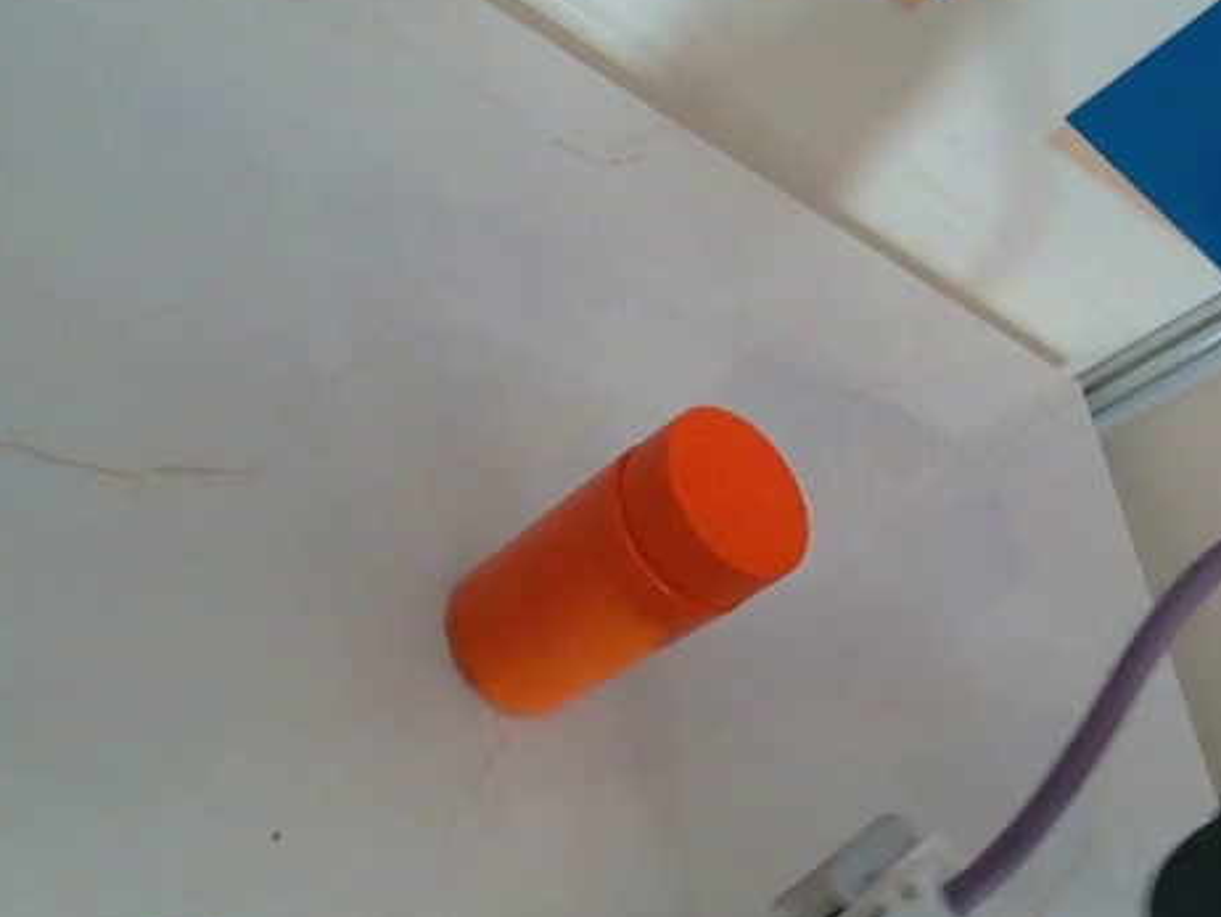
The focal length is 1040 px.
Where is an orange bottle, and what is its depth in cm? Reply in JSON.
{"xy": [630, 598], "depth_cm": 27.1}
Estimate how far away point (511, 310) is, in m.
0.400
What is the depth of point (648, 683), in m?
0.373
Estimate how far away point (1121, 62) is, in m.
0.582
